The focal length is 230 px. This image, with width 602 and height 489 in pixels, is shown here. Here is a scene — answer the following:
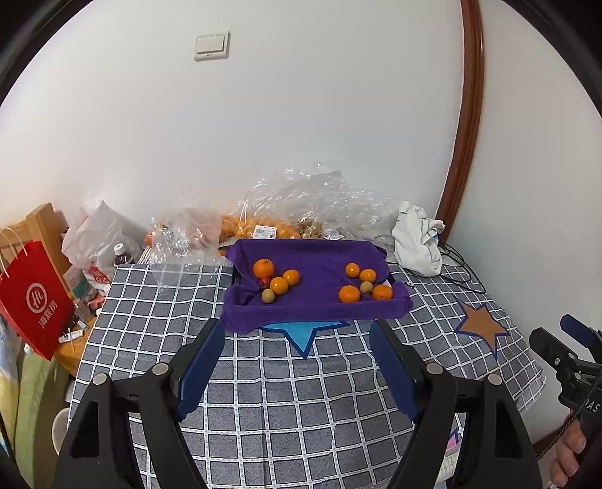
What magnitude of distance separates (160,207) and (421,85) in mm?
887

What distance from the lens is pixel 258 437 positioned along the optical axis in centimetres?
22.7

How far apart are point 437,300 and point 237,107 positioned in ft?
2.22

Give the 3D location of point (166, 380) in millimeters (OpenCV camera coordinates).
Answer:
(-47, 43, 65)

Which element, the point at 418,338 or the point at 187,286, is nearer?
the point at 418,338

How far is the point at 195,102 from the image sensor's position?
44.7cm

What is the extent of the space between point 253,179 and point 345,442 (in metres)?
0.62

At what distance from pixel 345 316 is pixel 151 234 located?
0.50m

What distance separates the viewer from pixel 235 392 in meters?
0.28

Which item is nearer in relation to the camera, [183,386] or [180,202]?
[183,386]

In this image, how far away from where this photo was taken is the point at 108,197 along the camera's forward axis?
20.84 inches

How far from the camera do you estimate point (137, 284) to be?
405 millimetres

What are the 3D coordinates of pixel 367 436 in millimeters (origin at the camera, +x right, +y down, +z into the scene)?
(94, 236, 235)

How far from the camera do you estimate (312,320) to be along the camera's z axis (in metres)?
0.39

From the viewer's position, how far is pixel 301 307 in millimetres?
378

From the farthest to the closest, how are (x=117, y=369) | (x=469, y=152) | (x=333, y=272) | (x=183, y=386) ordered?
(x=469, y=152) → (x=333, y=272) → (x=117, y=369) → (x=183, y=386)

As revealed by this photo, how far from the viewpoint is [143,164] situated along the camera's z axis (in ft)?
1.66

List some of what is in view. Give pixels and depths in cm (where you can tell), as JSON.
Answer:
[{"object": "red paper bag", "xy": [36, 301]}, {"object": "crumpled white cloth", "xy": [418, 241], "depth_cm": 52.2}, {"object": "purple towel", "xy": [316, 260], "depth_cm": 53.7}, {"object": "small green fruit", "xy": [268, 295], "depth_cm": 40.9}]
